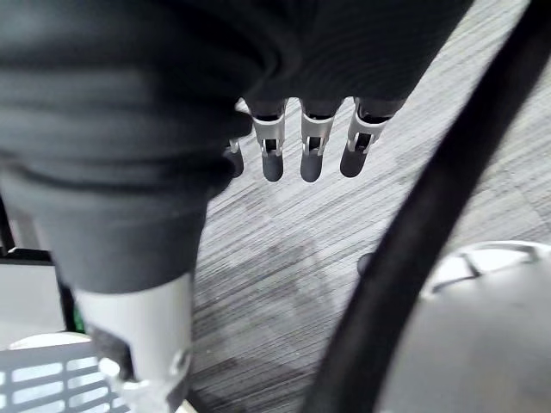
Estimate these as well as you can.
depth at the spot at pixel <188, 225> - 6.1 centimeters
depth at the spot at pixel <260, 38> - 5.3 centimeters
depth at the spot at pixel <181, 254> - 6.3 centimeters
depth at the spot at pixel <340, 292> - 55.7 centimeters
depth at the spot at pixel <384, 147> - 57.2 centimeters
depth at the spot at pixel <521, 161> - 48.7 centimeters
